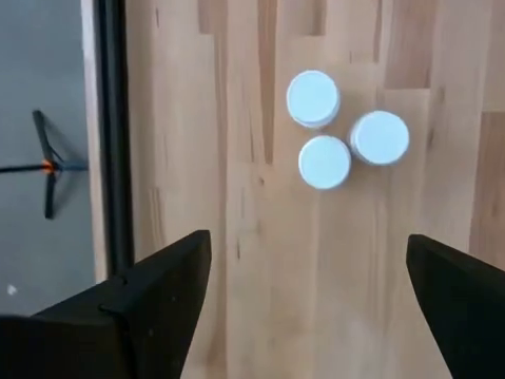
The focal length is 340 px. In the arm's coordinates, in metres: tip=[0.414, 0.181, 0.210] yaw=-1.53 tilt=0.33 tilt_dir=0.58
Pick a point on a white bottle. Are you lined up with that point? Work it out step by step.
White bottle: pixel (379, 135)
Spot straight below the gripper: (335, 197)
Offset right in the image: about 0.031 m
Offset up in the image: about 0.049 m
Image right, in the arm's axes = (cos(yaw), sin(yaw)) = (cos(-1.53), sin(-1.53)) = (0.041, -0.999)
Image up, in the arm's axes = (-sin(yaw), cos(yaw)) = (0.999, 0.041)
Move = offset right * image right + offset up * image up = 0.031 * (0.041, -0.999) + 0.049 * (0.999, 0.041) = (0.050, -0.029) m
Target = tip + move = (0.414, 0.181) + (0.050, -0.029) = (0.464, 0.152) m
Length of the move = sqrt(0.050^2 + (-0.029)^2) = 0.058 m
Lined up (within 0.02 m)? 0.058 >= 0.02, so no
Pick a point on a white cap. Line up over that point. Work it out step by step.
White cap: pixel (325, 158)
Spot straight below the gripper: (335, 197)
Offset right in the image: about -0.006 m
Offset up in the image: about 0.033 m
Image right, in the arm's axes = (cos(yaw), sin(yaw)) = (cos(-1.53), sin(-1.53)) = (0.041, -0.999)
Image up, in the arm's axes = (-sin(yaw), cos(yaw)) = (0.999, 0.041)
Move = offset right * image right + offset up * image up = -0.006 * (0.041, -0.999) + 0.033 * (0.999, 0.041) = (0.033, 0.007) m
Target = tip + move = (0.414, 0.181) + (0.033, 0.007) = (0.447, 0.188) m
Length of the move = sqrt(0.033^2 + 0.007^2) = 0.034 m
Lined up before moving (within 0.02 m)? 0.034 >= 0.02, so no
